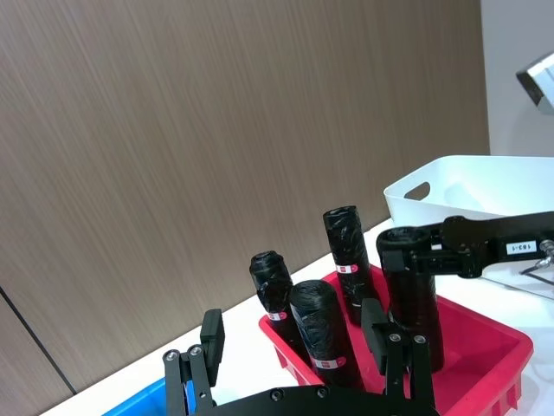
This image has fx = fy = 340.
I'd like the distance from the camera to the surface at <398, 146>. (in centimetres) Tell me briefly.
From where the picture was taken, the surface at <398, 146> is about 71.7 centimetres away.
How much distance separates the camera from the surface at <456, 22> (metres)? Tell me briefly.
From the lens, the surface at <456, 22> is about 0.726 metres away.
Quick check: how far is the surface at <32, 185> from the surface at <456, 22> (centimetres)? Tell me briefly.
Measured in 3D, the distance from the surface at <32, 185> to the surface at <456, 22> is 84.3 centimetres.
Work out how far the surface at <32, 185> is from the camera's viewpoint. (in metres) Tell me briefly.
The surface at <32, 185> appears at a camera distance of 0.443 metres.
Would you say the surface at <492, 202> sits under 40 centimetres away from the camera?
no
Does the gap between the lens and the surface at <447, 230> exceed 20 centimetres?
yes
